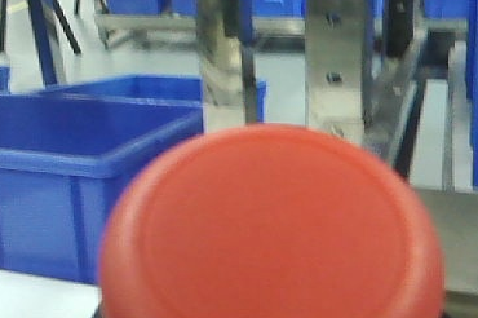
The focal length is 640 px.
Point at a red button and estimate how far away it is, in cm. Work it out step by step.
Position in the image: (273, 272)
Edges: (101, 276), (442, 276)
Apparent size = 442 - 101 = 341 px
Physical size ≈ 4.0 cm
Depth = focal length × physical size / apparent size = 640 × 4.0 / 341 = 7.5 cm
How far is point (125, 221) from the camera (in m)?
0.078
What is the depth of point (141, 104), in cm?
94.4
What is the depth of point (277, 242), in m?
0.077
